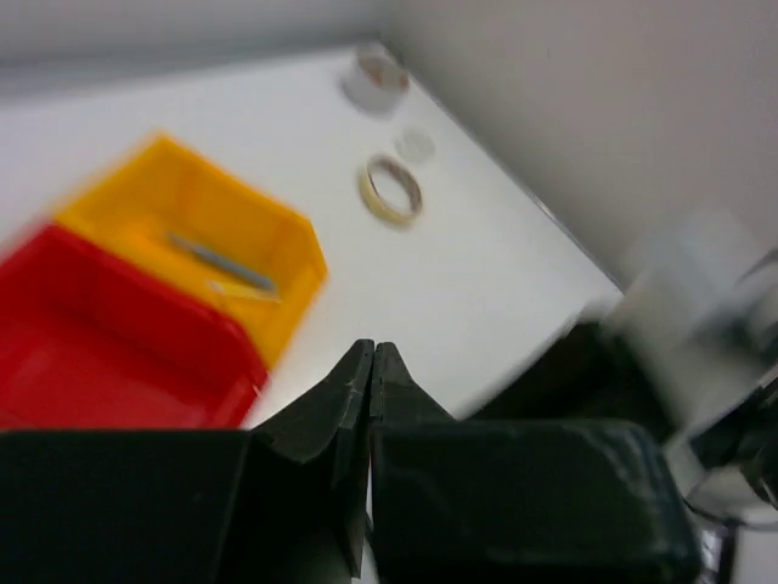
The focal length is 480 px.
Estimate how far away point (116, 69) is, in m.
0.507
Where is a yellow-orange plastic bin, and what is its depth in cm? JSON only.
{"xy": [168, 191], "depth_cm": 40.2}
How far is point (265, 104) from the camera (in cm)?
57.3
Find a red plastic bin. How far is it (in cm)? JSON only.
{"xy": [106, 347], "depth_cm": 34.6}
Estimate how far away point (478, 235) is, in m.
0.634
